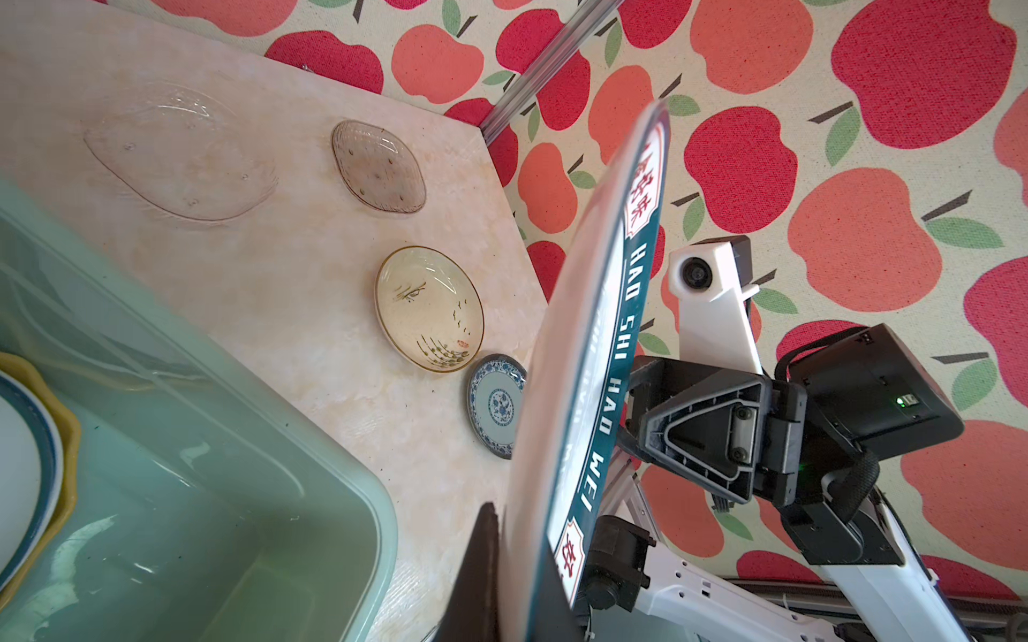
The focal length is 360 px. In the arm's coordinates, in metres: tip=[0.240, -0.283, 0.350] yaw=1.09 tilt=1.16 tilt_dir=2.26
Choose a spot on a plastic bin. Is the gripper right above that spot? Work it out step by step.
Plastic bin: pixel (230, 531)
Going straight down, the gripper lands at: (239, 543)
Error right in the picture ≈ -0.010 m
Error up in the picture ≈ 0.008 m
Picture right, in the arm's axes = (cos(yaw), sin(yaw)) = (cos(1.09), sin(1.09)) = (0.462, 0.887)
Picture up, in the arm's axes = (-sin(yaw), cos(yaw)) = (-0.887, 0.462)
Move = error right · picture right + error up · picture up = -0.010 · (0.462, 0.887) + 0.008 · (-0.887, 0.462) = (-0.012, -0.005) m
Goal = tip + move = (0.240, -0.283) + (-0.012, -0.005) = (0.228, -0.288) m
Length of the move = √((-0.012)² + (-0.005)²) = 0.013 m
Lined up (within 0.02 m)? 0.013 < 0.02, so yes
